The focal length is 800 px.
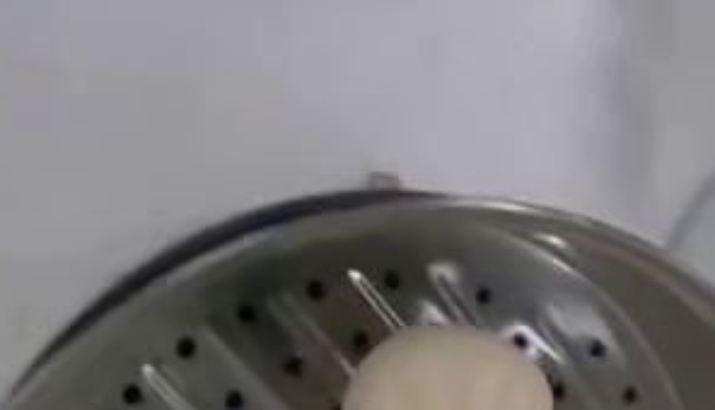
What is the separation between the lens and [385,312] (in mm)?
282

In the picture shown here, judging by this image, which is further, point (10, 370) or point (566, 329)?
point (10, 370)

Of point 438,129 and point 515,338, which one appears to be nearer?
point 515,338

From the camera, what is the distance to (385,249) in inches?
11.05

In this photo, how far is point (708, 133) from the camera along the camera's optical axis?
1.584 ft

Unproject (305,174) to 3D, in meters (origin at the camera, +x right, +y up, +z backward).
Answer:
(-0.026, 0.015, -0.422)

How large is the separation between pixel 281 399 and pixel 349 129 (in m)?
0.187

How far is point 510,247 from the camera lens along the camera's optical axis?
0.291 metres

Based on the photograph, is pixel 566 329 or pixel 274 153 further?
pixel 274 153

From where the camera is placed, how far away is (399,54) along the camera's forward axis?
43.3cm

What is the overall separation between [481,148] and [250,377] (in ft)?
0.723

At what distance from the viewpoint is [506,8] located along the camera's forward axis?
0.450 meters

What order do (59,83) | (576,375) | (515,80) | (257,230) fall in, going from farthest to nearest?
(515,80)
(59,83)
(576,375)
(257,230)

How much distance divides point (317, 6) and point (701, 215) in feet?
0.858

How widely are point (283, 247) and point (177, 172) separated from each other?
0.166m

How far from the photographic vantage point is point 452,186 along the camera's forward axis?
0.442 metres

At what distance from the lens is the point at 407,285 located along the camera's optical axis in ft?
0.932

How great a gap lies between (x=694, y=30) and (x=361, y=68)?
8.31 inches

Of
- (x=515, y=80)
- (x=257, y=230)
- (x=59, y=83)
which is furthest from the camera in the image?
(x=515, y=80)

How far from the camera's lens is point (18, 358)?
39.7 cm

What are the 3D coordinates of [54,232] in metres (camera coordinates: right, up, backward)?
(-0.147, -0.014, -0.398)

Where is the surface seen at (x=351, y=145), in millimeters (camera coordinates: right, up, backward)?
(-2, 30, -427)

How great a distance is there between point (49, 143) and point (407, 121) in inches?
7.05
